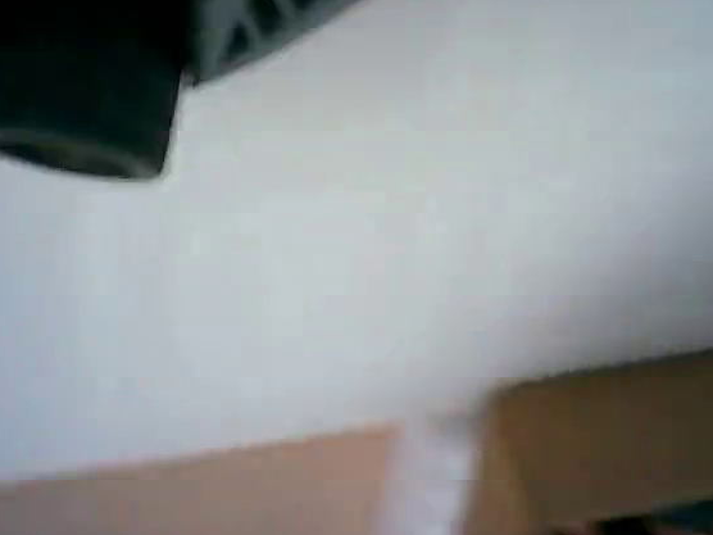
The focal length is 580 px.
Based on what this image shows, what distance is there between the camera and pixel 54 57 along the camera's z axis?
2.76 inches

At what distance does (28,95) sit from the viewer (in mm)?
70

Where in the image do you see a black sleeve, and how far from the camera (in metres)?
[68,105], 0.070 metres

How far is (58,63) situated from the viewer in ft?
0.23

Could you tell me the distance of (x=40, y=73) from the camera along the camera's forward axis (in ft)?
0.23

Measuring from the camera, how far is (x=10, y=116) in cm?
7.0
